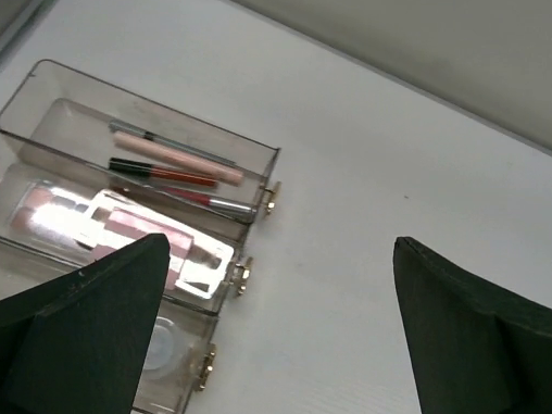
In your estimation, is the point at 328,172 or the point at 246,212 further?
the point at 328,172

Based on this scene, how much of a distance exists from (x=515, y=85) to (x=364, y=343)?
0.360m

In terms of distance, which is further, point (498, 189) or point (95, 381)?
point (498, 189)

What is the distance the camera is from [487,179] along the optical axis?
505mm

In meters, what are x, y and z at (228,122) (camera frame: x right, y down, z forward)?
(-0.051, -0.092, 0.458)

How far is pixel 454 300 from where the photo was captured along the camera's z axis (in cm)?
9.1

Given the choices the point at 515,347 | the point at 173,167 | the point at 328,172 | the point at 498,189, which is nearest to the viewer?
the point at 515,347

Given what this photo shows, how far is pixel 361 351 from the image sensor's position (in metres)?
0.405

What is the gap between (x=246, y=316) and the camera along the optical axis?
15.50 inches

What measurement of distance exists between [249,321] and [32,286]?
7.35 inches

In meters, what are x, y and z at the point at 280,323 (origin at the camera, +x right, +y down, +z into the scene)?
(0.005, 0.108, 0.398)

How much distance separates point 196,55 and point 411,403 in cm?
42.5

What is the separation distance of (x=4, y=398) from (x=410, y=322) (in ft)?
0.333

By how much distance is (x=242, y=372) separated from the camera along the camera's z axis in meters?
0.377

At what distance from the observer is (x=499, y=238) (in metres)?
0.481

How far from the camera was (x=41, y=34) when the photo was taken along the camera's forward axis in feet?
1.470

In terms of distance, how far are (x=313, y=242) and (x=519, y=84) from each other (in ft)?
1.061

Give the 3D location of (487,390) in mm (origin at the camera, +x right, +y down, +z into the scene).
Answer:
(39, 34, 77)

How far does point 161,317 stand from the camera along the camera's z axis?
1.236ft

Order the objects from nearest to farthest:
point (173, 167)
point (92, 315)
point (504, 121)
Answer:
point (92, 315)
point (173, 167)
point (504, 121)

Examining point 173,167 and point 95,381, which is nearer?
point 95,381

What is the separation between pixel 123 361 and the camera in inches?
4.57

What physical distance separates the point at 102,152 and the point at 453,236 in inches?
14.95
